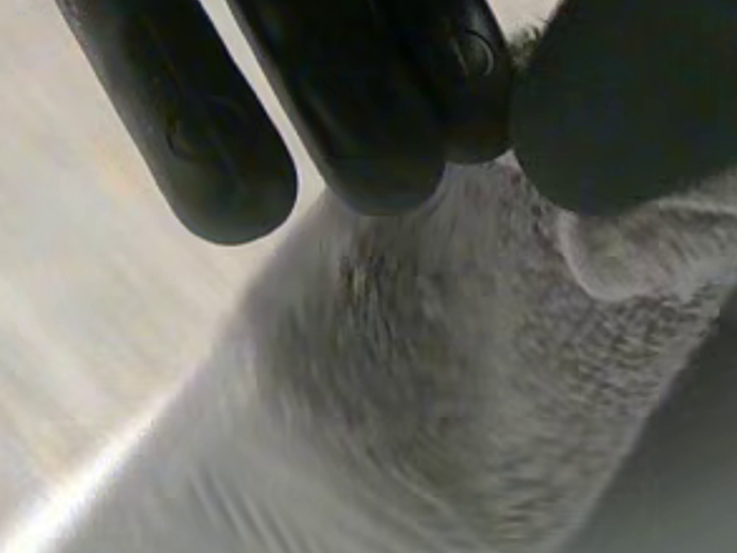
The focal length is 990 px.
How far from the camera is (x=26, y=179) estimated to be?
680 mm

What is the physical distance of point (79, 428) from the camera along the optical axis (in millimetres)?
723

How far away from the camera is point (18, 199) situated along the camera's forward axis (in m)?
0.682

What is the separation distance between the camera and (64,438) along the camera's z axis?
724mm
